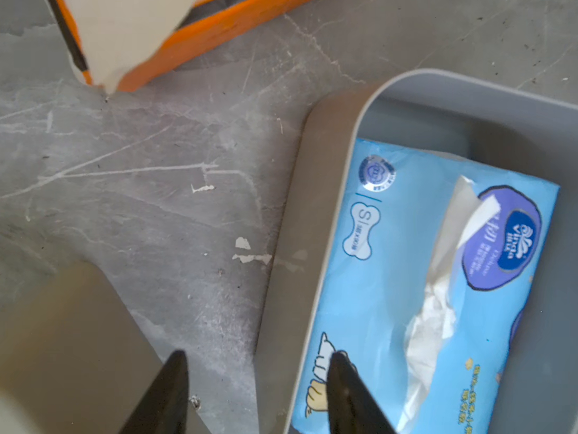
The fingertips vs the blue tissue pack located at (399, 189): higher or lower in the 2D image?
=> lower
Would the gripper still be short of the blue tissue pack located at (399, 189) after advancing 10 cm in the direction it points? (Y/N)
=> N
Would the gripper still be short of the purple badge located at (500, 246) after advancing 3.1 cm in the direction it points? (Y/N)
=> Y
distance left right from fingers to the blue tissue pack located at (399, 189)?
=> right: 6.3 cm
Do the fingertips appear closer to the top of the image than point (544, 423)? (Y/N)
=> Y
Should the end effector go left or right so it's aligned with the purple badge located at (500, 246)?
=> right
